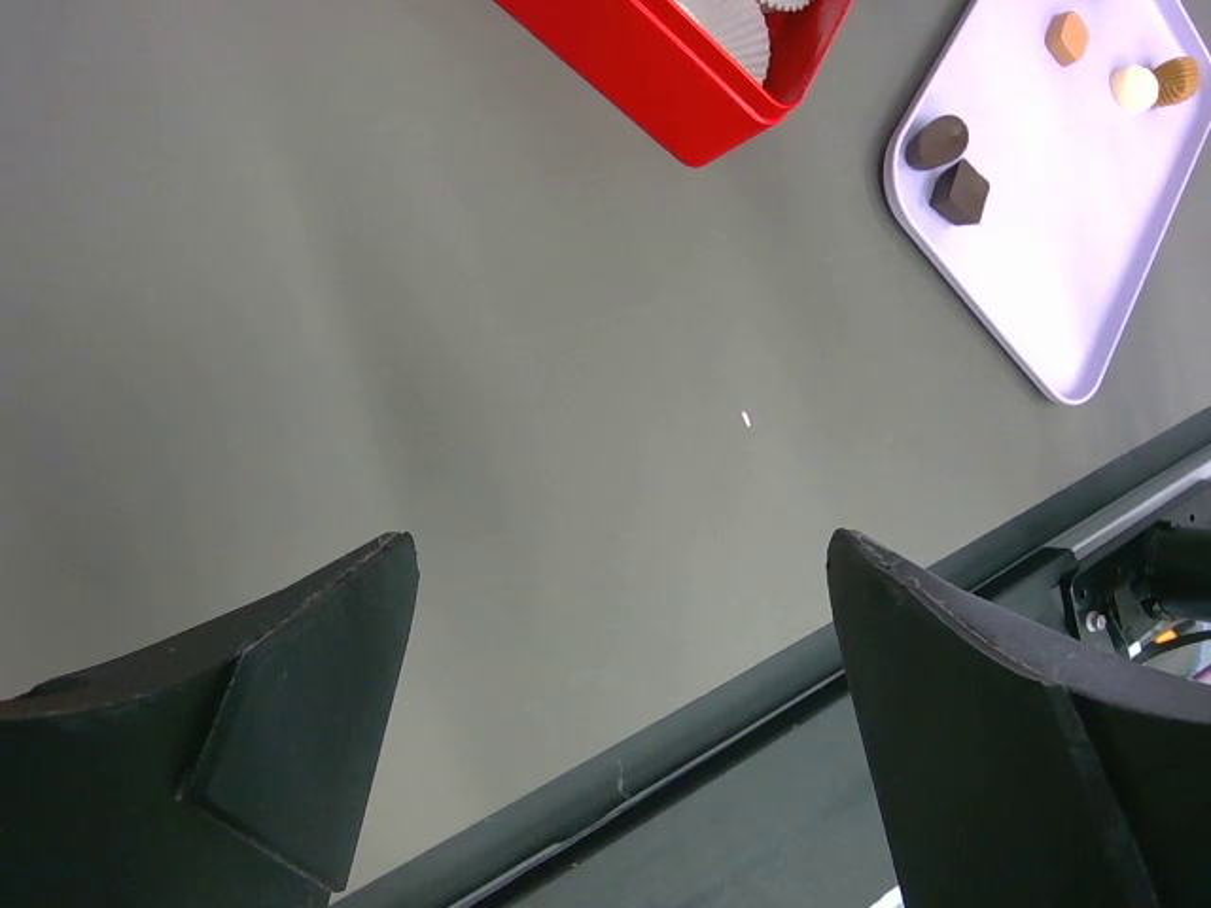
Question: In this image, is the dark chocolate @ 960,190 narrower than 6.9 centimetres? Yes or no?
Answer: yes

